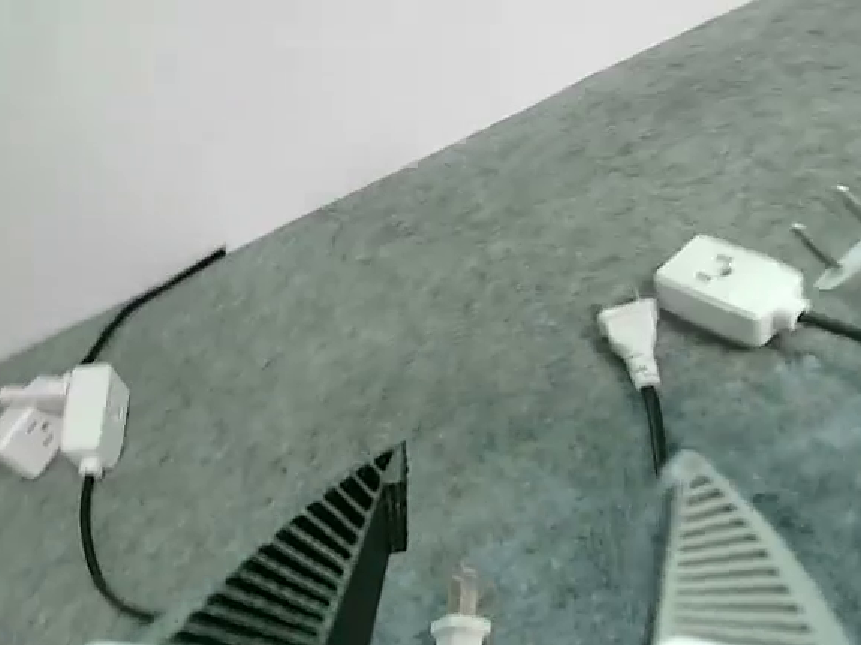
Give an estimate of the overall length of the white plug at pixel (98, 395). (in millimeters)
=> 58 millimeters
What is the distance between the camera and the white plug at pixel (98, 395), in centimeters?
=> 34.1 centimeters
